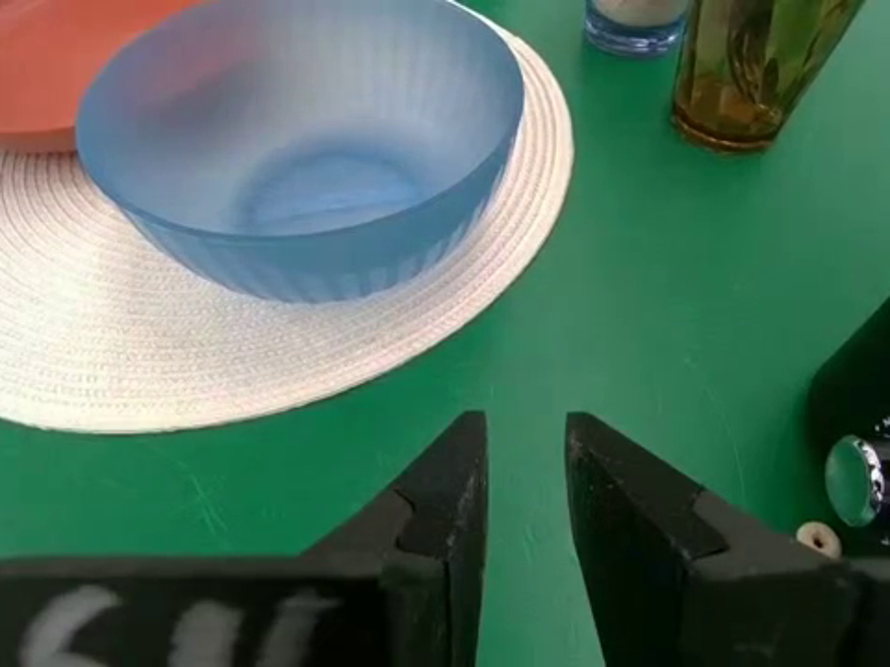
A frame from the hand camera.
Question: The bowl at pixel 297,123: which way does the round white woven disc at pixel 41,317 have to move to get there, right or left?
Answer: right

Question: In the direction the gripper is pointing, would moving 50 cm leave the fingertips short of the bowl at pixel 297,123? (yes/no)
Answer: no

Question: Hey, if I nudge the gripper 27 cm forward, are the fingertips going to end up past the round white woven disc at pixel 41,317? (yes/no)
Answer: yes

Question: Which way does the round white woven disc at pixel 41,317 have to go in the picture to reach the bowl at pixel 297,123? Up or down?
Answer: up

